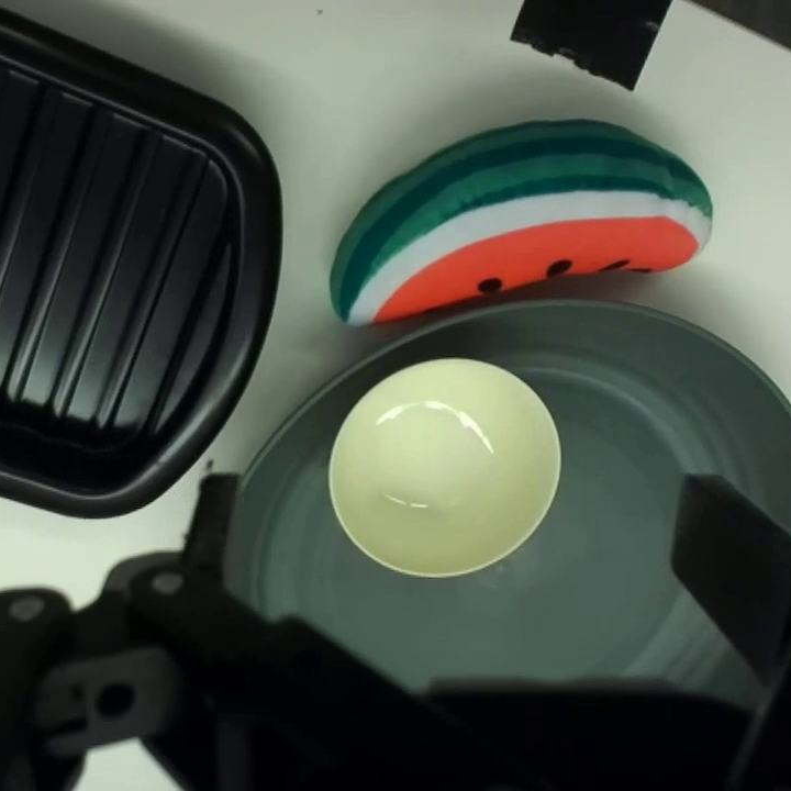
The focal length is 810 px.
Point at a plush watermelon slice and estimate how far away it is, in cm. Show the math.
Pixel: (553, 199)
Opposite edges: (341, 243), (697, 178)
Apparent span = √((697 − 341)² + (243 − 178)²) = 362 px
Physical span ≈ 11.7 cm
Distance = focal length × physical span / apparent span = 810 × 11.7 / 362 = 26.2 cm
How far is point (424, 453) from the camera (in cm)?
29.6
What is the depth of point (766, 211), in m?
0.301
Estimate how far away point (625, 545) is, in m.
0.334
